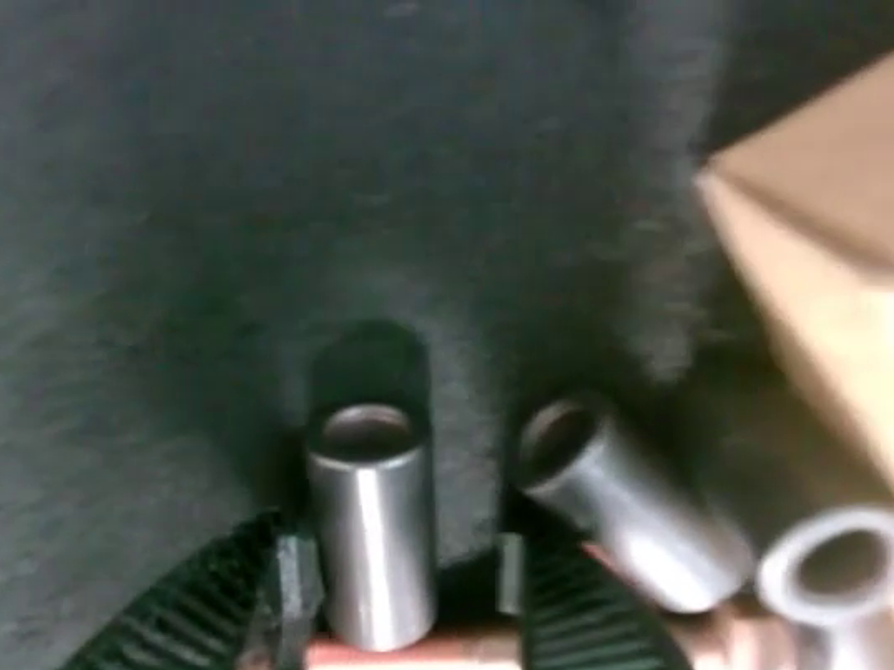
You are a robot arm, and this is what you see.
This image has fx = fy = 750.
What distance separates the dark grey metal sleeve located at (368, 449) from the camera (cm)?
Answer: 9.9 cm.
So how far away from us is the cardboard box in this picture (cm)?
Answer: 8.7 cm.
I'm curious how wide the dark grey metal sleeve located at (368, 449) is. [cm]
Answer: 1.6 cm.
Need the dark grey metal sleeve located at (368, 449)'s length. [cm]
Answer: 3.7 cm.
